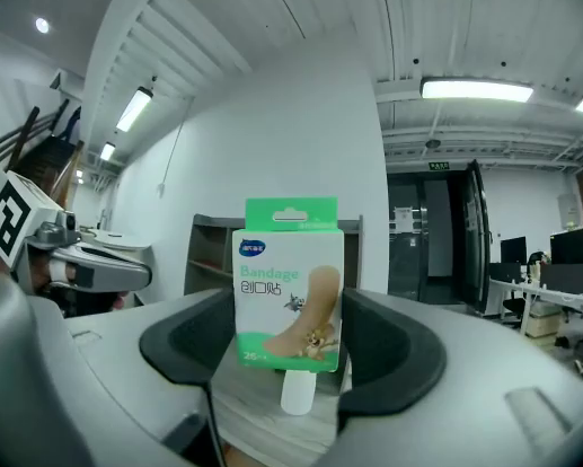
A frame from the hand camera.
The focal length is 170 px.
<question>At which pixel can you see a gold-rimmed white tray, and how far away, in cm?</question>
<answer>The camera can't see the gold-rimmed white tray from here.</answer>
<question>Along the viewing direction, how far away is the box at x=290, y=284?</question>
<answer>The estimated depth of the box at x=290, y=284 from the camera is 9.8 centimeters.</answer>
